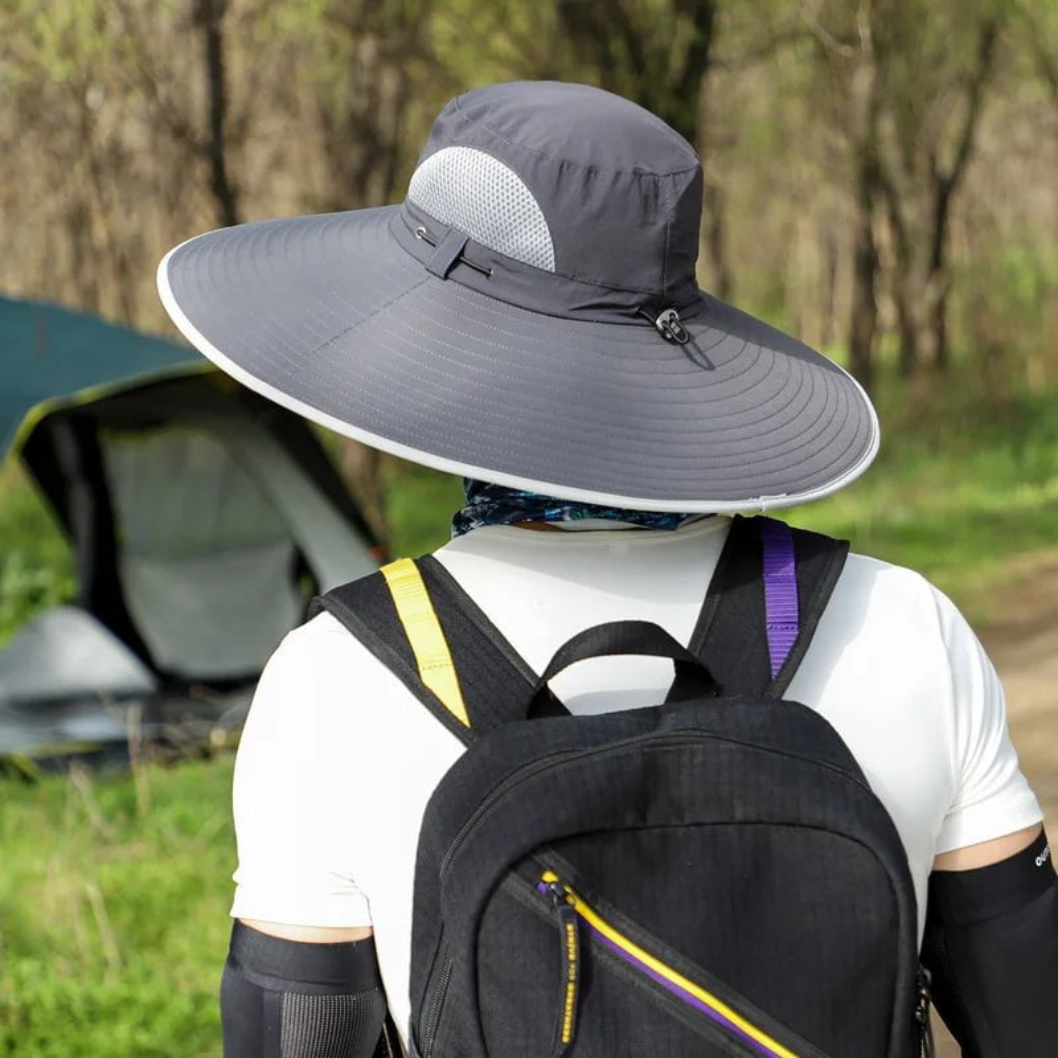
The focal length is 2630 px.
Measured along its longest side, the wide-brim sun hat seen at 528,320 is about 45 centimetres.
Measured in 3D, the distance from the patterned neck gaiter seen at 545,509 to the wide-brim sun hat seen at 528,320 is 12 centimetres.
